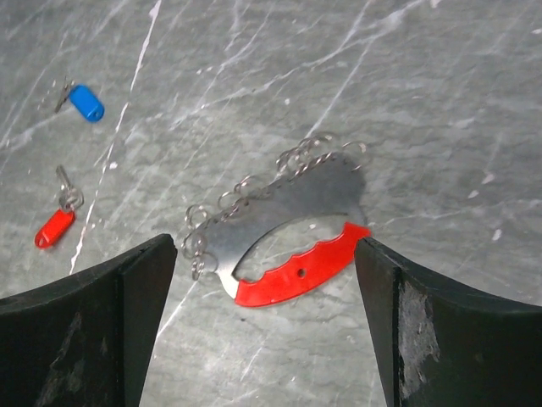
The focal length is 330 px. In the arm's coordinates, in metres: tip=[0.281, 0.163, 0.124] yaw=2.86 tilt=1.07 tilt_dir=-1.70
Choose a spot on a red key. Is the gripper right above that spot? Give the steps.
Red key: pixel (61, 220)
Going straight down, the gripper lands at: (313, 246)
Gap right in the picture ≈ -0.246 m
Gap up in the picture ≈ 0.026 m
Picture right, in the arm's axes = (cos(yaw), sin(yaw)) = (cos(2.86), sin(2.86)) = (-0.961, 0.278)
Picture up, in the arm's axes = (-sin(yaw), cos(yaw)) = (-0.278, -0.961)
Move = gap right · picture right + gap up · picture up = -0.246 · (-0.961, 0.278) + 0.026 · (-0.278, -0.961) = (0.229, -0.093) m
Goal = tip + move = (0.281, 0.163) + (0.229, -0.093) = (0.510, 0.070) m
Distance to move = √(0.229² + (-0.093)²) = 0.247 m
Lined up (within 0.02 m)? 0.247 ≥ 0.02, so no
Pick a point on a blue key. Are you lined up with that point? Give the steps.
Blue key: pixel (83, 99)
Going straight down, the gripper lands at: (313, 246)
Gap right in the picture ≈ -0.230 m
Gap up in the picture ≈ 0.148 m
Picture right, in the arm's axes = (cos(yaw), sin(yaw)) = (cos(2.86), sin(2.86)) = (-0.961, 0.278)
Picture up, in the arm's axes = (-sin(yaw), cos(yaw)) = (-0.278, -0.961)
Move = gap right · picture right + gap up · picture up = -0.230 · (-0.961, 0.278) + 0.148 · (-0.278, -0.961) = (0.180, -0.206) m
Goal = tip + move = (0.281, 0.163) + (0.180, -0.206) = (0.461, -0.043) m
Distance to move = √(0.180² + (-0.206)²) = 0.274 m
Lined up (within 0.02 m)? 0.274 ≥ 0.02, so no
